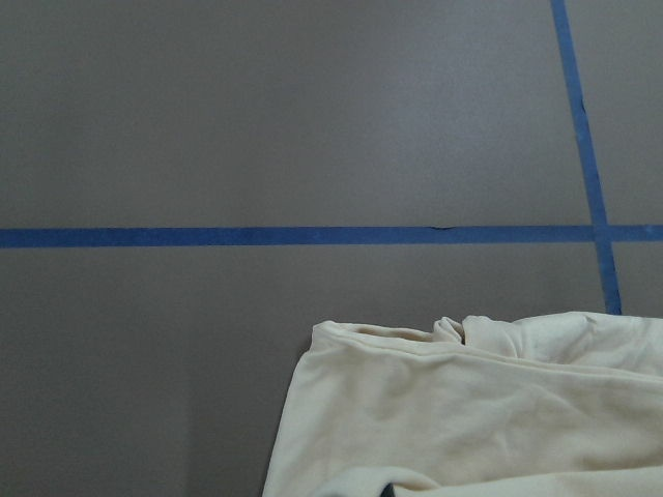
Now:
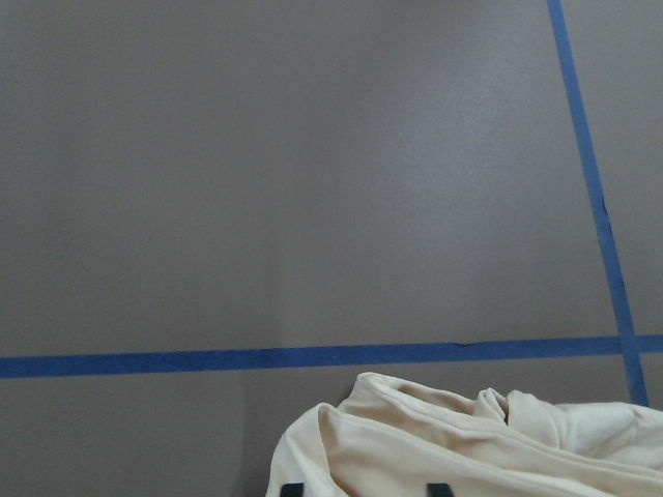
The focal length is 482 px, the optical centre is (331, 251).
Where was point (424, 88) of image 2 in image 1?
out of view
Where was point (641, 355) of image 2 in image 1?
[613, 243]
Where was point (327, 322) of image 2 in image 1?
[309, 204]
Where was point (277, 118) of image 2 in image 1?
[262, 13]
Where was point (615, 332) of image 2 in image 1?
[589, 222]
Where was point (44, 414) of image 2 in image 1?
[34, 281]
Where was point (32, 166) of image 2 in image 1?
[22, 52]
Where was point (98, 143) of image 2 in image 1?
[87, 32]
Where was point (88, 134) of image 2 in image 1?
[77, 23]
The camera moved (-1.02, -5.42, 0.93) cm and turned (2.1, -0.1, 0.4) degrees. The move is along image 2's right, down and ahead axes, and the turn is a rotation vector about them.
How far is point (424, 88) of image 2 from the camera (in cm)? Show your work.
Same point in image 1: out of view, so can't triangulate
Depth by eye ≈ 30.4 cm
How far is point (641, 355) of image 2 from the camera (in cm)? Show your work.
Same point in image 1: (613, 243)
Lens distortion: small
With the camera's turn undone = (613, 243) rotated by (-2.1, 0.1, -0.4) degrees = (614, 259)
Disparity in y = 259 − 355 = -96 px
Pixels from centre = 259 − 251 = 8 px
Depth = (focal length × move down − pixels from centre × move ahead) / disparity = (482 × (-5.42) − 8 × 0.93) / (-96) = (-2612.44 − 7.44) / (-96) = -2619.88 / (-96) = 27.3 cm
